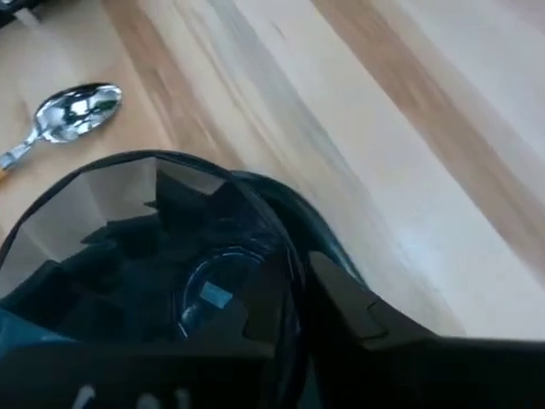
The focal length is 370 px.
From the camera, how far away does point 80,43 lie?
28.6 cm

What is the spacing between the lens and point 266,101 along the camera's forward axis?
0.242 meters

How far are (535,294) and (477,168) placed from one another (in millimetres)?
70

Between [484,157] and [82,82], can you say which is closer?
[484,157]

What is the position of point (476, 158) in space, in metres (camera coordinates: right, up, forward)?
(0.114, 0.026, 0.210)

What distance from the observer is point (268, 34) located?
25.8 centimetres

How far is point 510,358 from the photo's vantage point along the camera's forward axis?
3.5cm

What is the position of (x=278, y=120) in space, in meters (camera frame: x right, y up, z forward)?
(0.004, 0.054, 0.237)

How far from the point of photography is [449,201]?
0.205m

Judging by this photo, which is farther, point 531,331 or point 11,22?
point 11,22

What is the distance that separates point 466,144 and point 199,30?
0.198 meters

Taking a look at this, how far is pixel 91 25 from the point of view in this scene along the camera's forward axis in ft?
0.951

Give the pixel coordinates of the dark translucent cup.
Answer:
(139, 261)

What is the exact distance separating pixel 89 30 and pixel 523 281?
0.343m

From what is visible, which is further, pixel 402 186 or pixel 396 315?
pixel 402 186

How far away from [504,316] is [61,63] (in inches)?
13.54

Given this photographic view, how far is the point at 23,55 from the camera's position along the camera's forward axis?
0.962 feet

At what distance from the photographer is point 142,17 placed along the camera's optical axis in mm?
283
